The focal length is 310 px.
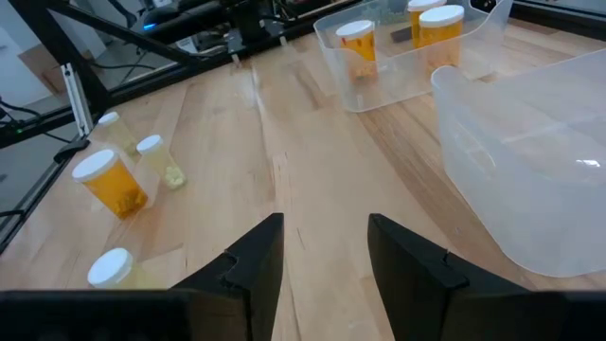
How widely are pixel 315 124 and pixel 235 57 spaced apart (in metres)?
0.367

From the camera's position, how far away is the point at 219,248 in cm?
26.4

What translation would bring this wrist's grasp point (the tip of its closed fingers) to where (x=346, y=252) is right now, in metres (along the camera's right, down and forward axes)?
(0.022, 0.040, 0.115)

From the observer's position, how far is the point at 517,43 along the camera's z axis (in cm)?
37.8

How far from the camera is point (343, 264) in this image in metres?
0.218

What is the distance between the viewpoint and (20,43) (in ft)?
10.764

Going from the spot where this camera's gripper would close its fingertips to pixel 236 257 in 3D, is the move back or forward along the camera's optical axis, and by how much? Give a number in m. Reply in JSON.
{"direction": "back", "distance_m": 0.038}

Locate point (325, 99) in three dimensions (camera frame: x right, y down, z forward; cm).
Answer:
(3.3, -9.7, 41.3)

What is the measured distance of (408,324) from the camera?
0.250ft

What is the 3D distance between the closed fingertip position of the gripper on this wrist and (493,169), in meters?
0.114

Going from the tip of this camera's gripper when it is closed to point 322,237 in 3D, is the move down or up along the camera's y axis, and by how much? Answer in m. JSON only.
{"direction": "down", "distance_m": 0.032}

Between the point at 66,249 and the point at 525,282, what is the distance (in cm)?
41.3

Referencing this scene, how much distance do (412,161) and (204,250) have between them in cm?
20.0

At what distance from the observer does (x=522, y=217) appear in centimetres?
16.0

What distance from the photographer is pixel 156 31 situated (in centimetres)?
96.2

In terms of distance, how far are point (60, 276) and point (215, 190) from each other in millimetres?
171

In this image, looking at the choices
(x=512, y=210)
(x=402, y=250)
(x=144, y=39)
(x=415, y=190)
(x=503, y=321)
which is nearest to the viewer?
(x=503, y=321)

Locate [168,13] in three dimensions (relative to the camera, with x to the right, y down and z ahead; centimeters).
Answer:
(-43.4, -51.8, 99.4)

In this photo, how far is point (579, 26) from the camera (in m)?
0.350

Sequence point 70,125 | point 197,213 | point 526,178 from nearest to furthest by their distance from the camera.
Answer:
1. point 526,178
2. point 197,213
3. point 70,125

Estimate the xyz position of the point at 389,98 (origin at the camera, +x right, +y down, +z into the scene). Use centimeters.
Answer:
(10.1, -8.5, 34.9)

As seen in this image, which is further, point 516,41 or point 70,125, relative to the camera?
point 70,125

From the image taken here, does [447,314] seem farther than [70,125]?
No

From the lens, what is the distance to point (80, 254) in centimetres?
31.6

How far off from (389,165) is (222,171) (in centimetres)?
18.6

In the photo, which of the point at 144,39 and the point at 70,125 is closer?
the point at 144,39

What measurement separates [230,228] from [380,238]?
208 millimetres
